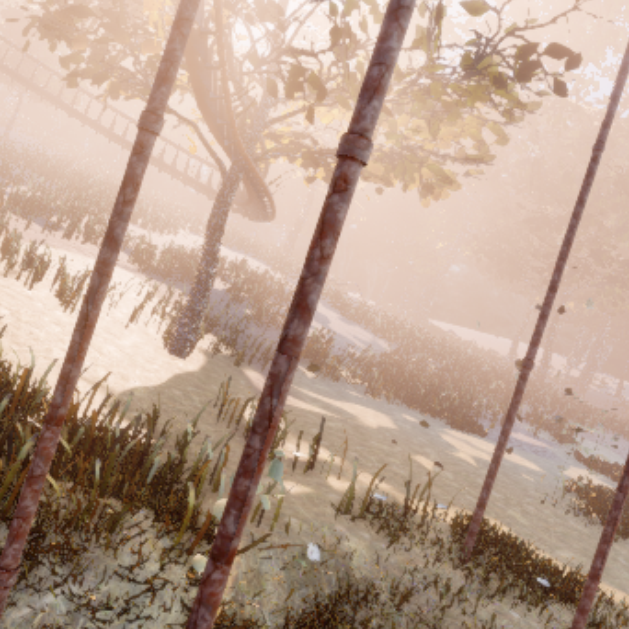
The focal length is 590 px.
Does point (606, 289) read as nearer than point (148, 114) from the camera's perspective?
No

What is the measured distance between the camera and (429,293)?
6568 cm

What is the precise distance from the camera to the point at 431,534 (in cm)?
1179

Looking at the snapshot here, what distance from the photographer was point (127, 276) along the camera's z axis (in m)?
23.9

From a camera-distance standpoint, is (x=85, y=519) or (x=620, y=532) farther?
(x=620, y=532)

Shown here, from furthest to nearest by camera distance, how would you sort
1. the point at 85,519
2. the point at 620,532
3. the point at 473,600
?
the point at 620,532
the point at 473,600
the point at 85,519

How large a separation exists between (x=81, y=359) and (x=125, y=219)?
1.23 m

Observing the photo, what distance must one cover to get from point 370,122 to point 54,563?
6.02m

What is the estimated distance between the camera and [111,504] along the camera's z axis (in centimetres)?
761

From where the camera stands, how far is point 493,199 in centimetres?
5831

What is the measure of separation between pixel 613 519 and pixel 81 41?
1526 centimetres

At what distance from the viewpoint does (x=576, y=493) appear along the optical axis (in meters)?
20.0

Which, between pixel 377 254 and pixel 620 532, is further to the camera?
pixel 377 254

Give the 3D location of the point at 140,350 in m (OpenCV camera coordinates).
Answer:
(-5.22, 1.03, 17.35)

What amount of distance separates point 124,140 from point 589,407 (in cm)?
4196

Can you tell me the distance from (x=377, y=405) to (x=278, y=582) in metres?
15.8

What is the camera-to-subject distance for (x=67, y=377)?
4828 mm

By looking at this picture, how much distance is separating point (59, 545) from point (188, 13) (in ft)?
18.6

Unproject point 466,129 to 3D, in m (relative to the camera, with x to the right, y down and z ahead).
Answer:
(5.70, -7.08, 22.34)

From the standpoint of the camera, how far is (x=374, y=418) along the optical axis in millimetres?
21484

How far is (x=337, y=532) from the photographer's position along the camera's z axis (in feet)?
33.9

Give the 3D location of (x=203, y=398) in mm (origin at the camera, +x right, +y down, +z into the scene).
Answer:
(-3087, 2243, 16104)

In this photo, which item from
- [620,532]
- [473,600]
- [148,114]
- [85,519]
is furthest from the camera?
[620,532]
